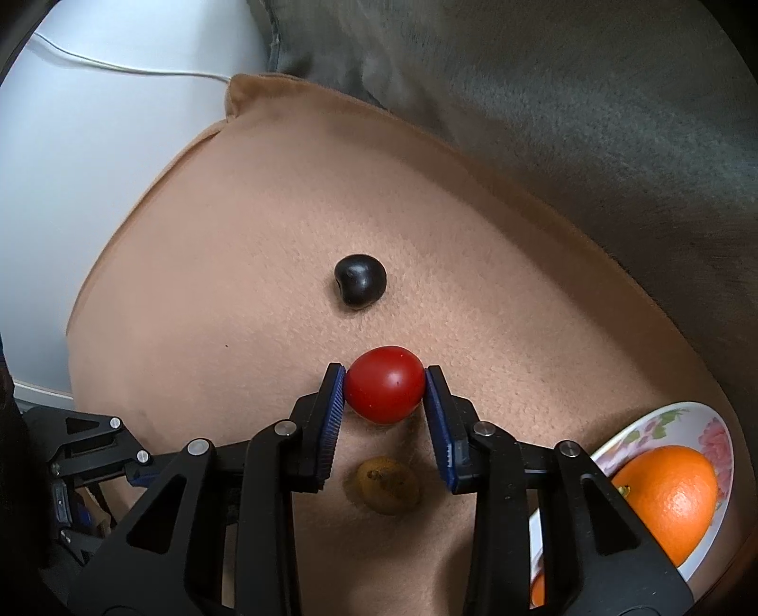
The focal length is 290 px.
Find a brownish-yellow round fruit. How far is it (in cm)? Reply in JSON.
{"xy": [388, 486], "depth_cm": 10.4}
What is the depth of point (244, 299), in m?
0.172
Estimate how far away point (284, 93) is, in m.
0.219
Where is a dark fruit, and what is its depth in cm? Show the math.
Location: (359, 275)
Edges: (354, 254), (369, 305)
Apparent size = √((369 - 354)² + (305 - 254)²) = 53 px
True size ≈ 2.6 cm
Distance from the camera = focal length × true size / apparent size = 290 × 2.6 / 53 = 14.2 cm
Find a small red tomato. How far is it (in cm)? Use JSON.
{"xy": [385, 384], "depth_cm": 10.4}
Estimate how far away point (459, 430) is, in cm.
7.8
